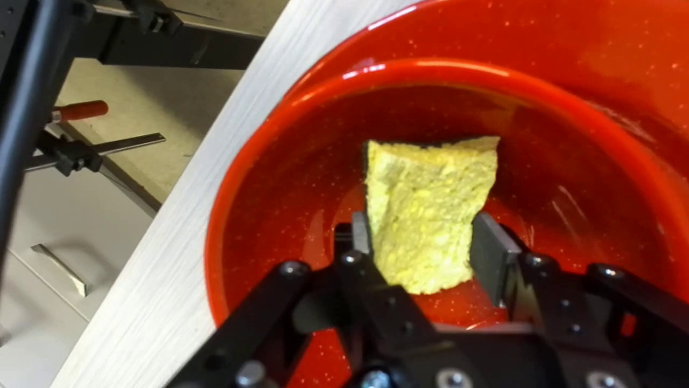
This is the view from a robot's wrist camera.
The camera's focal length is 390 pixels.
camera proximity point x=198, y=153 vs point x=145, y=181:
Point x=198, y=153.
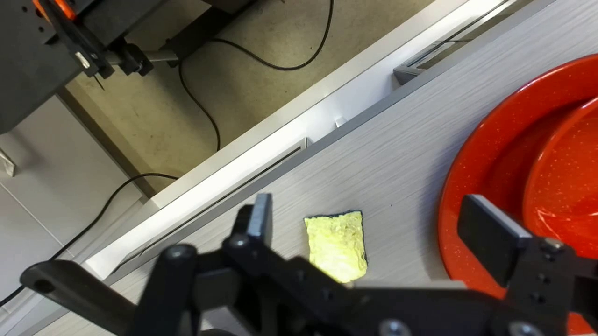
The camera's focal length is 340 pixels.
camera proximity point x=155, y=128 vs point x=37, y=98:
Point x=37, y=98.
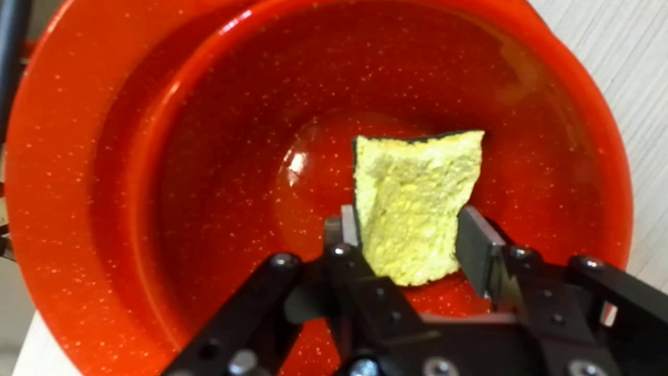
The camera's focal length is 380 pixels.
camera proximity point x=456, y=190 vs point x=414, y=20:
Point x=414, y=20.
